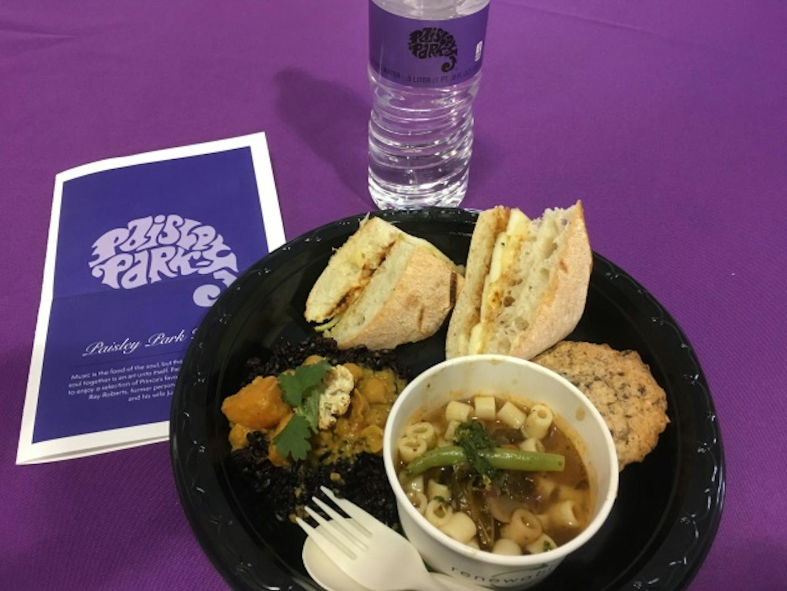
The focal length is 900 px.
range to the herb biscuit near [614, 393] = 430 mm
the orange sweet potato chunk near [256, 404] observed depth = 417 mm
the orange sweet potato chunk near [256, 404] - width = 22 mm
the toasted ciabatta bread near [384, 289] aperture needed = 67 mm
